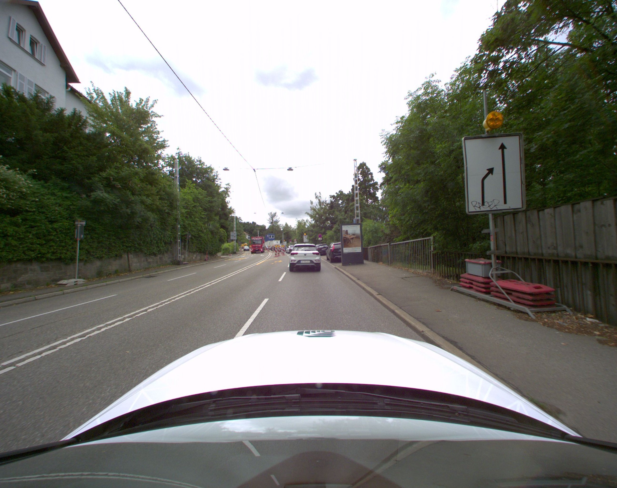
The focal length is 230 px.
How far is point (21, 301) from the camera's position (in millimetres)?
7879

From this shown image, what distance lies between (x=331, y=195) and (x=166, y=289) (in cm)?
4302

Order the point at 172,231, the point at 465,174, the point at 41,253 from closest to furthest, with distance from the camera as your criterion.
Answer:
the point at 465,174 → the point at 41,253 → the point at 172,231

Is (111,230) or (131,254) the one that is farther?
(131,254)

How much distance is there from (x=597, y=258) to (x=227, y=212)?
66499mm

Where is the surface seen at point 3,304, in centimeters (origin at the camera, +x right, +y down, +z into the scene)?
(-994, 197, 743)

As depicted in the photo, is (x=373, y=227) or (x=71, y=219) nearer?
(x=71, y=219)

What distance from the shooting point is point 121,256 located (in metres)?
14.3

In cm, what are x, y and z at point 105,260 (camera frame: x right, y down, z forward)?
(-1151, 97, 1283)

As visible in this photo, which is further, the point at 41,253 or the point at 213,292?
the point at 41,253

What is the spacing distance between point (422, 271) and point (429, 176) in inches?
161

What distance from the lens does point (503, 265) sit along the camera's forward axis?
5.26 metres

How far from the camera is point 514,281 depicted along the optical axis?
14.9ft

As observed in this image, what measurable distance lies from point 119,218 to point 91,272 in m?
3.16

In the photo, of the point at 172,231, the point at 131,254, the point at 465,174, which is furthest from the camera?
the point at 172,231

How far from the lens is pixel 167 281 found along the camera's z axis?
10878mm

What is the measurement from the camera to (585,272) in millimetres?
3758

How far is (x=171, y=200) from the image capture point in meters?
18.1

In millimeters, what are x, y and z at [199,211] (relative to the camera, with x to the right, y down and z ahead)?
(-12663, -3384, 25799)

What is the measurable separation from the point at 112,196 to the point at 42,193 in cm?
272

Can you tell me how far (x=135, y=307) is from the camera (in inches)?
241

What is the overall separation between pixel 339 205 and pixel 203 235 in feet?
95.0

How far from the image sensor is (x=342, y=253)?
14.7 meters
